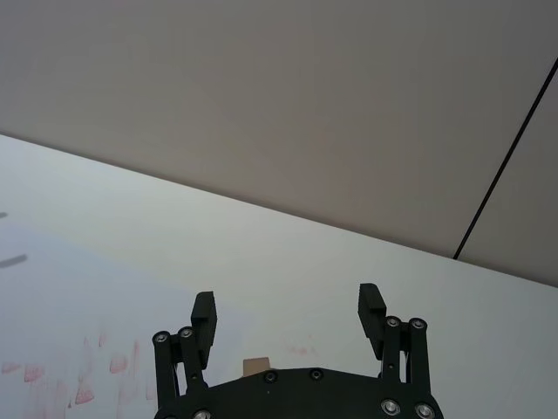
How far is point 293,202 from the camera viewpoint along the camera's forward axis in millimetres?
455

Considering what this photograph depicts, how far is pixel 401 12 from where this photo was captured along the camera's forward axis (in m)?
0.293

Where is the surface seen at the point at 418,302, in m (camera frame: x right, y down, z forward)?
(0.145, 0.095, 0.352)

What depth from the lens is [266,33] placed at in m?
0.344

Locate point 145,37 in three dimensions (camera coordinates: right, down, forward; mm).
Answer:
(-153, -200, 395)

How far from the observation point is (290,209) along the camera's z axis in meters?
0.461

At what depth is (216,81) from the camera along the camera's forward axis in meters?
0.395

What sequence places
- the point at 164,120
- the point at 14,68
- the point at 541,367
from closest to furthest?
the point at 541,367 < the point at 164,120 < the point at 14,68

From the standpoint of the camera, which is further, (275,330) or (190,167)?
(190,167)

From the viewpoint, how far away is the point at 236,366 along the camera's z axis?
0.275 meters

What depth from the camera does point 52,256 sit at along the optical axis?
0.347 meters

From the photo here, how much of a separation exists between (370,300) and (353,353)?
155 millimetres

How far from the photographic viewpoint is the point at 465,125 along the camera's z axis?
32.5 centimetres

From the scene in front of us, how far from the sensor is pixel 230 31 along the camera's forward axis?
0.356 metres

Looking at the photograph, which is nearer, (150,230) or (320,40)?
(320,40)

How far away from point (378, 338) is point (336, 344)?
16.5cm

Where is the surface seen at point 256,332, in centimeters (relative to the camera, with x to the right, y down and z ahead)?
(-1.8, 10.8, 30.4)

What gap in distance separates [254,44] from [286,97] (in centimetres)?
6.3

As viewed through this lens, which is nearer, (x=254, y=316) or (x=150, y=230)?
(x=254, y=316)

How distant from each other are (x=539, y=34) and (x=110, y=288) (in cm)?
42.3

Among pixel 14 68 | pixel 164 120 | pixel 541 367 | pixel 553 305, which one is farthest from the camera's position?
pixel 14 68

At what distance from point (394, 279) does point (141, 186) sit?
0.345 meters

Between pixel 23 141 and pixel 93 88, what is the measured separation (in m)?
0.176
